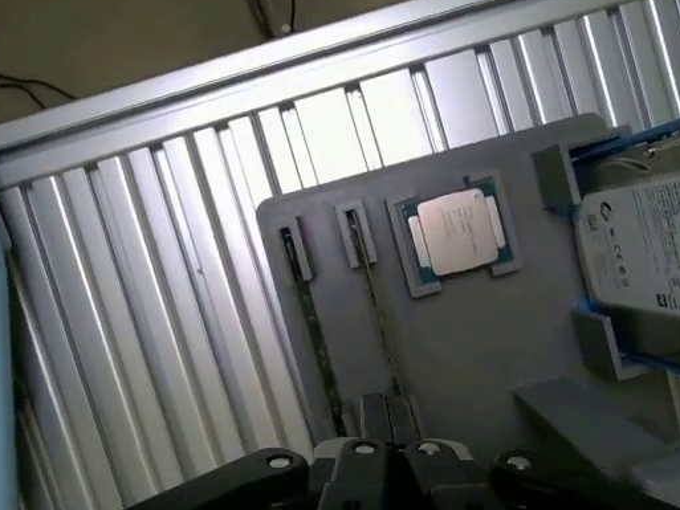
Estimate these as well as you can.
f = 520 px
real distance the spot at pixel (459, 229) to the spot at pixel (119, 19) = 116.3 centimeters
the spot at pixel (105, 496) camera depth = 31.4 centimeters
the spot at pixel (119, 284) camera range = 31.2 centimeters
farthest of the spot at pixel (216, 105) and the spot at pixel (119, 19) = the spot at pixel (119, 19)
